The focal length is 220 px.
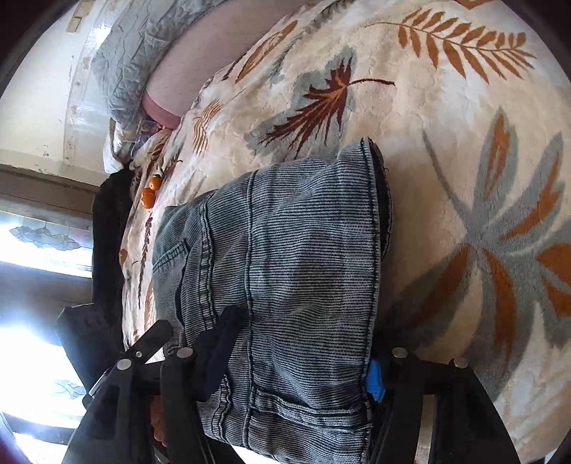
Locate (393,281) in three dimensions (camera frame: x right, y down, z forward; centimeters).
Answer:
(5.0, 1.4, 9.7)

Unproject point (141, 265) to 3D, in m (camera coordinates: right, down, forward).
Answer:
(-0.341, 0.032, 0.423)

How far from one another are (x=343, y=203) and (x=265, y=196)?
0.143 feet

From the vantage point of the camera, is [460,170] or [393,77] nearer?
[460,170]

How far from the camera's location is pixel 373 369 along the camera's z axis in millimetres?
73

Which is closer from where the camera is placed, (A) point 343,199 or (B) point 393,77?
(A) point 343,199

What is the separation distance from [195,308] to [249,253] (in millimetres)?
62

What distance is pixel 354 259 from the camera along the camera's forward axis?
0.088 m

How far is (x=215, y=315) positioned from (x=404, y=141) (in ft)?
0.505

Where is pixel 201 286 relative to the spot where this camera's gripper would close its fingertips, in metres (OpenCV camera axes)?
(-0.057, -0.014, 0.003)

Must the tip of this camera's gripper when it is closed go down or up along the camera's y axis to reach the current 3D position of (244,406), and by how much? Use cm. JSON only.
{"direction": "down", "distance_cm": 5.5}

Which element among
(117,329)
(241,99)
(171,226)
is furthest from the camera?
(117,329)

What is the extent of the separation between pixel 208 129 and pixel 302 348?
27.2 cm

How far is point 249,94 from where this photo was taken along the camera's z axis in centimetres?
22.2

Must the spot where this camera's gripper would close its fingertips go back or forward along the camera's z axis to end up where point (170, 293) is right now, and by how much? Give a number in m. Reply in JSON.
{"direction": "forward", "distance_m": 0.041}

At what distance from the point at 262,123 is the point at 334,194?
157mm

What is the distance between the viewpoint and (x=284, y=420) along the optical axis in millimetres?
92

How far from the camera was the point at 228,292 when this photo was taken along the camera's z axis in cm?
12.0

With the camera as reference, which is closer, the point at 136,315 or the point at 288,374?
the point at 288,374

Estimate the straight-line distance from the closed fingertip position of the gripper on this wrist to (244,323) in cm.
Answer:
3.1

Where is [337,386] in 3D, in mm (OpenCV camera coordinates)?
(21, 59, 81)

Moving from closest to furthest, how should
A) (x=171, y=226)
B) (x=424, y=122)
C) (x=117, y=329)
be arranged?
(x=424, y=122) → (x=171, y=226) → (x=117, y=329)

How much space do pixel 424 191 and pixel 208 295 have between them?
13.6 cm

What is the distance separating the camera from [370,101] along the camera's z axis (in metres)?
0.120

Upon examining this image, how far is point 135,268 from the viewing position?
0.445 metres

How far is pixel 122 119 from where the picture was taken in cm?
46.4

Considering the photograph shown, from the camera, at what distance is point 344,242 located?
9.0cm
